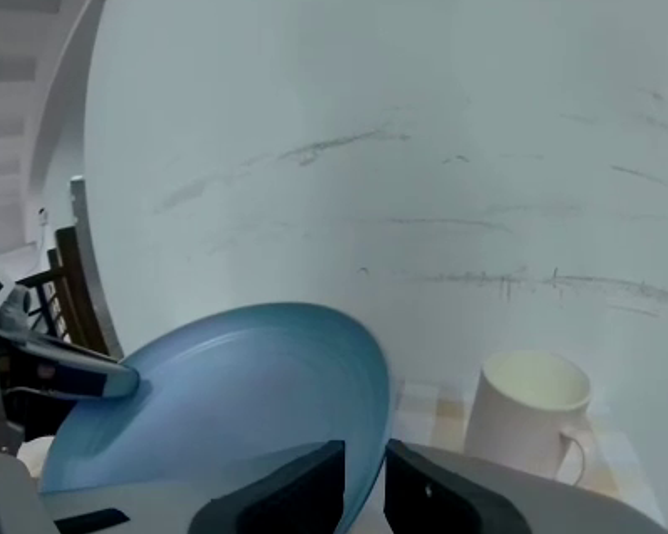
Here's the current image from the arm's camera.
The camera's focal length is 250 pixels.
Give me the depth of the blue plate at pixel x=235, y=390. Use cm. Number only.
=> 17.2
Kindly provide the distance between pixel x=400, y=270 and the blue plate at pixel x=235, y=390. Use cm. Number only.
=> 19.9
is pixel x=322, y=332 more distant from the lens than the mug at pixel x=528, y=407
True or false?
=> True.
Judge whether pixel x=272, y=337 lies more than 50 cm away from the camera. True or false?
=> False.
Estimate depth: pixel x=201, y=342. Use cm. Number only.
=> 21.8
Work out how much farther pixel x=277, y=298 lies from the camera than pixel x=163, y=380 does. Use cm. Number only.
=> 17.9
